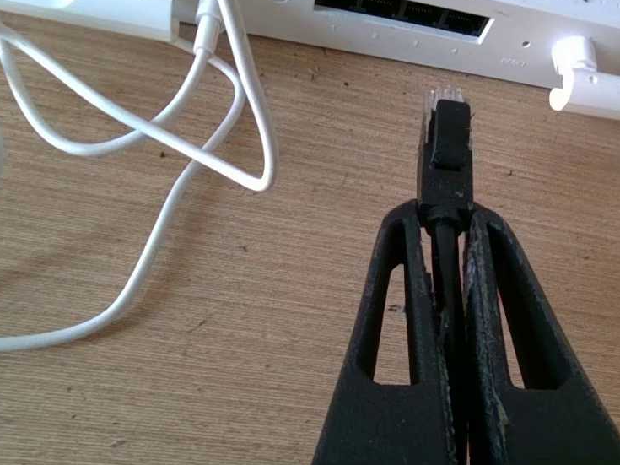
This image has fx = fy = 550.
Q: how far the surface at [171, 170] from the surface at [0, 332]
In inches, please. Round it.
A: 2
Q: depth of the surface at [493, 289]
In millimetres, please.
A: 90
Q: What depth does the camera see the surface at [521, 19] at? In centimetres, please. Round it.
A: 16
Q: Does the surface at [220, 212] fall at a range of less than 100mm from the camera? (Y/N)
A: N
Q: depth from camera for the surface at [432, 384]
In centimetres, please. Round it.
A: 8
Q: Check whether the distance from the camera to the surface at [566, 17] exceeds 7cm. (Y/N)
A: Y
